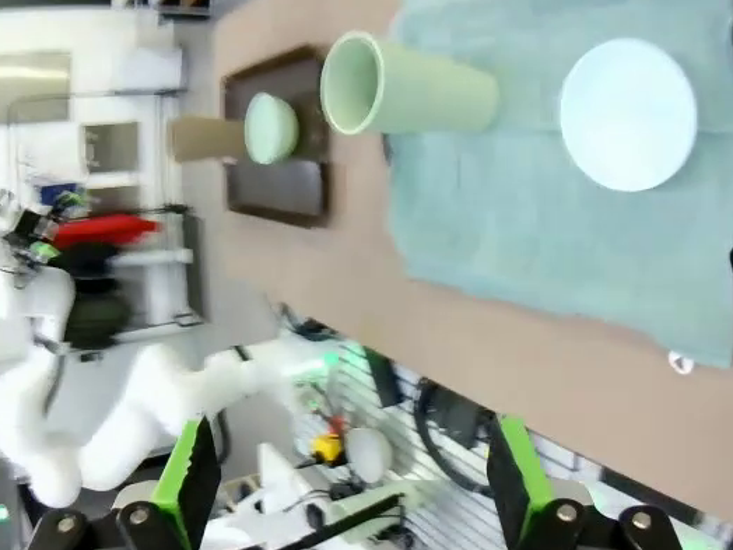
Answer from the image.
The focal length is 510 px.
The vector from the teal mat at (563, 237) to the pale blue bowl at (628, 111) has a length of 5.5 in.
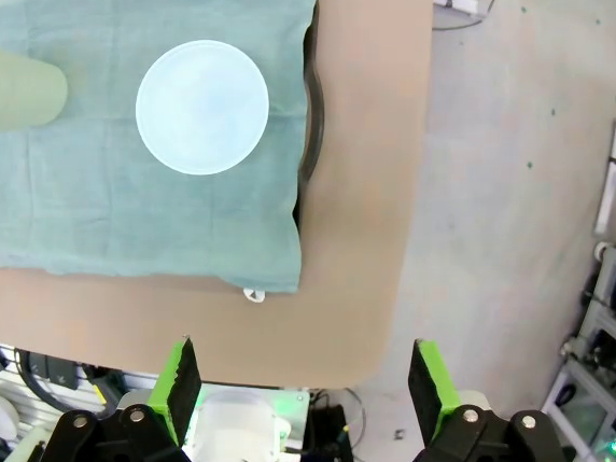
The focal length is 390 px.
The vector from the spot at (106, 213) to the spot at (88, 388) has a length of 17.3 in.
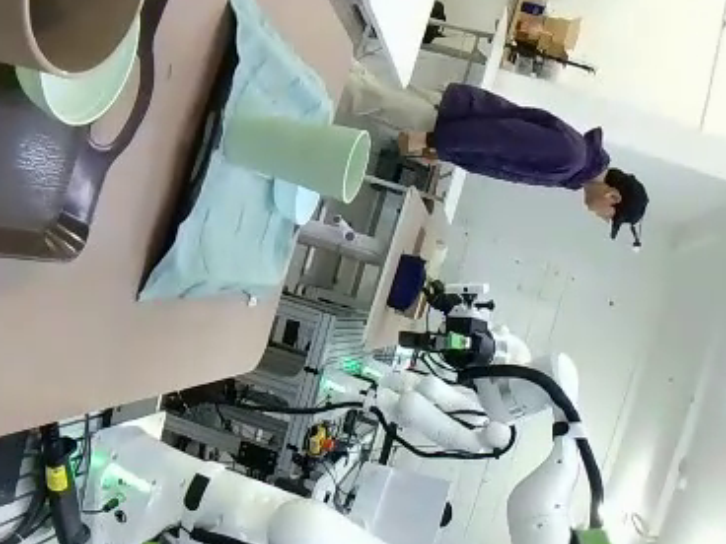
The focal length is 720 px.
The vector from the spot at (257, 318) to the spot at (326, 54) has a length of 17.3 in.
